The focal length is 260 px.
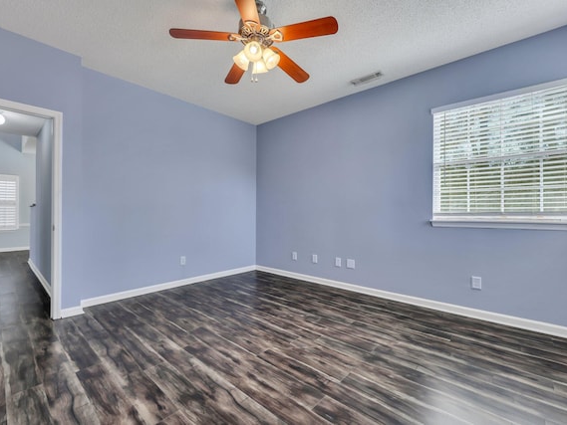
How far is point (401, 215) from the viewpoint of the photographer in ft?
11.1

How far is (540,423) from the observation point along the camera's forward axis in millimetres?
1425

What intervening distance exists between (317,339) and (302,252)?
83.6 inches

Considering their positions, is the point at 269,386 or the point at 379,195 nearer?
the point at 269,386

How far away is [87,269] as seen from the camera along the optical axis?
308cm

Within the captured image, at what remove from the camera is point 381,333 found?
8.13 feet

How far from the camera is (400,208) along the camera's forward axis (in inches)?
133

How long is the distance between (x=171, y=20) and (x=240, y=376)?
295 centimetres

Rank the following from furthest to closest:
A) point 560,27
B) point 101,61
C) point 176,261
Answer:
point 176,261, point 101,61, point 560,27

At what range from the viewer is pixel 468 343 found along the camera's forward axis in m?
2.29

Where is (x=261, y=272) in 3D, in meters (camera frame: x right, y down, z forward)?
(-0.41, 1.12, 4.91)

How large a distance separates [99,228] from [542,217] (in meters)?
4.76

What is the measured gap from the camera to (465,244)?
2.89 metres

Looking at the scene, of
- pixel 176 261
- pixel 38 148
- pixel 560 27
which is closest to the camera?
pixel 560 27

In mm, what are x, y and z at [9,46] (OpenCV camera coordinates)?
(-2598, -1577, 2468)

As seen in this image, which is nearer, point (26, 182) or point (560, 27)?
point (560, 27)

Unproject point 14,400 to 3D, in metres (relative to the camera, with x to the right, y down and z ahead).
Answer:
(-1.62, 1.13, 1.56)

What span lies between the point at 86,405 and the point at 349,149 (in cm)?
377

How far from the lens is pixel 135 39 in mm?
2547

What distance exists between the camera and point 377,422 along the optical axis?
1430 millimetres

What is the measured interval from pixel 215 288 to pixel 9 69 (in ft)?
10.8

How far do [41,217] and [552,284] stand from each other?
6.76 metres
